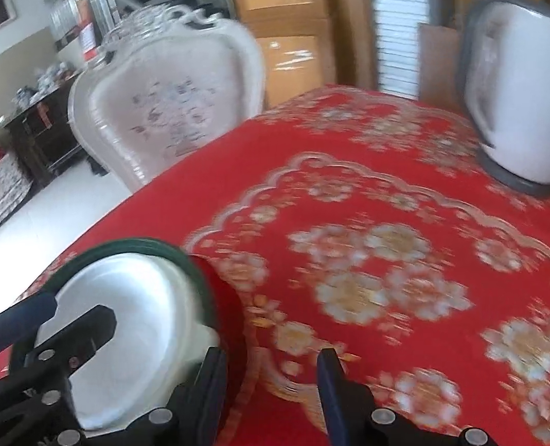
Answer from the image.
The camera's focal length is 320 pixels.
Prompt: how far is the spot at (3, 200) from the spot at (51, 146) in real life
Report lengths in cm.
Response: 70.3 cm

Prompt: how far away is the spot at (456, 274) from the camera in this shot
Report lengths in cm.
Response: 24.9 cm

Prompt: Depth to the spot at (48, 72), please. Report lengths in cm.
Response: 261.2 cm

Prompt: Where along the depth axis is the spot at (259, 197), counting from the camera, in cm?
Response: 37.6 cm

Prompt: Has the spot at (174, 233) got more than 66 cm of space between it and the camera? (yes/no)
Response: no

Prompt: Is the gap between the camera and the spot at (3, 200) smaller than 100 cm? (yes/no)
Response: no

